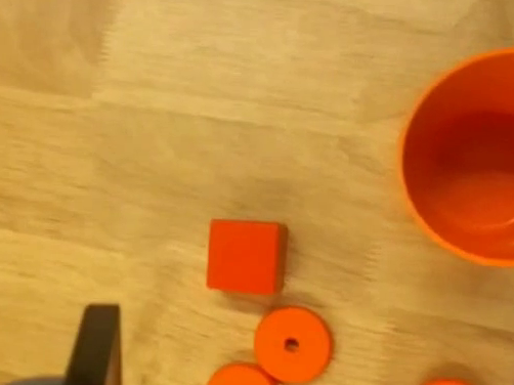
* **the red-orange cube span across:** 3.5 cm
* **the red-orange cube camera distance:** 34.3 cm
